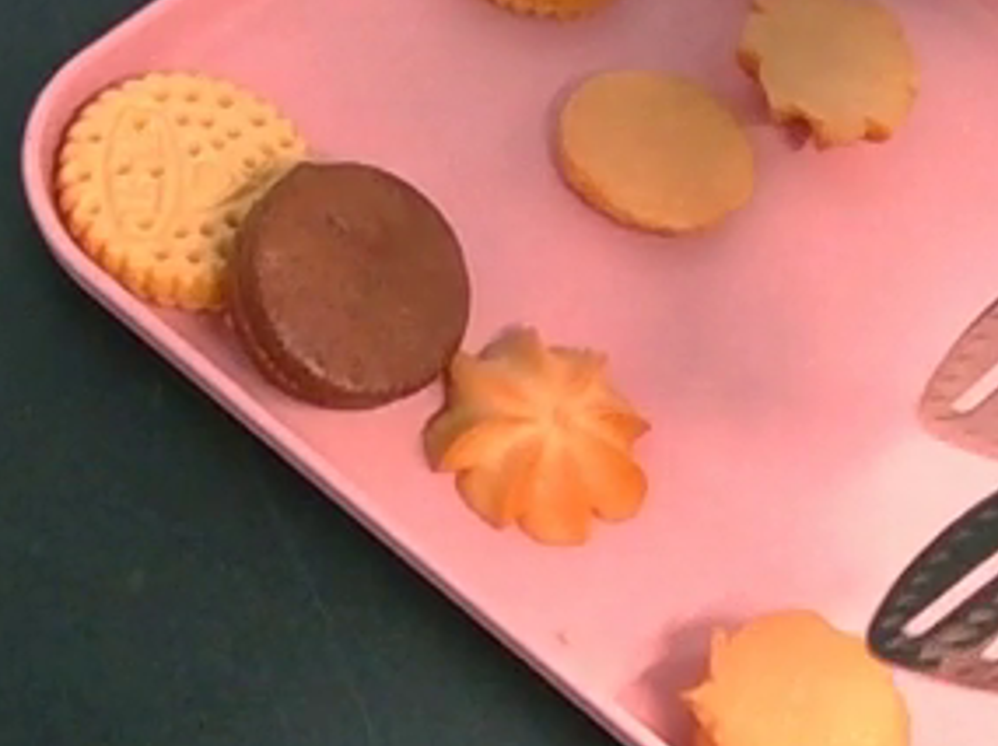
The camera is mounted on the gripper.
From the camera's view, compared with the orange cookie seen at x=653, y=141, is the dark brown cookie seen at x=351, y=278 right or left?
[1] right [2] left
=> 2
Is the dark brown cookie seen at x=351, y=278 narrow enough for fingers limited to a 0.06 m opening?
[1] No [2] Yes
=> 2
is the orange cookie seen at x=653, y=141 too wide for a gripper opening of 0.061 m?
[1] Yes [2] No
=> 2
